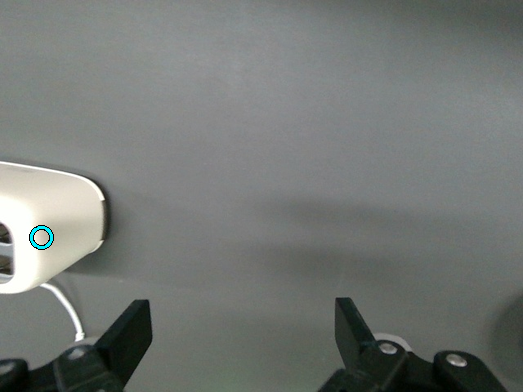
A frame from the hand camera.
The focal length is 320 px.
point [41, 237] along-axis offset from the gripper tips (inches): 8.5
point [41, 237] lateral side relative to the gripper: left
